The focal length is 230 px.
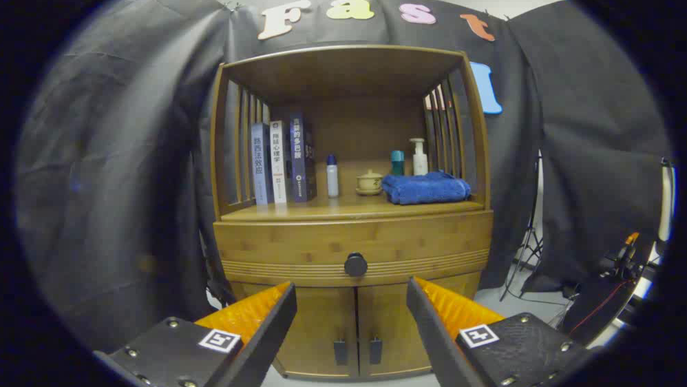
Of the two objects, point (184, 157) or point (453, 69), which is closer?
point (453, 69)

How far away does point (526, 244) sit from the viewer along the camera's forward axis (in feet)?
2.959

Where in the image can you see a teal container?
[396, 162]

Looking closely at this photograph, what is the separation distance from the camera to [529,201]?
83.9cm

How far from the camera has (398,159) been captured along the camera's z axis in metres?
0.638

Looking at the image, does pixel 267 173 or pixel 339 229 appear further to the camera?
pixel 267 173

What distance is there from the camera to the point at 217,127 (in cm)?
38.1

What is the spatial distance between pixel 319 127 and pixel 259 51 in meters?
0.530

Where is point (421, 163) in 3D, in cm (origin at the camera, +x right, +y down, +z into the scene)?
(23.3, -10.4, 64.2)

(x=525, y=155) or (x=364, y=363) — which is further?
(x=525, y=155)

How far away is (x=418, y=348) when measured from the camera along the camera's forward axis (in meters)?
0.404

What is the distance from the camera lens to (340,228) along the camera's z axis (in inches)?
14.56

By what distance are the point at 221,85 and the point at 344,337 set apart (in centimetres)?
67.7

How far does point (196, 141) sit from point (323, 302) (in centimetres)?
79.8

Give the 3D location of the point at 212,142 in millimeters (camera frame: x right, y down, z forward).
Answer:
(-253, -113, 374)

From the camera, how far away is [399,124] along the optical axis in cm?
72.1

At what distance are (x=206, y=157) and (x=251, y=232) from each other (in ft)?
1.853

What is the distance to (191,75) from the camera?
1.916 feet
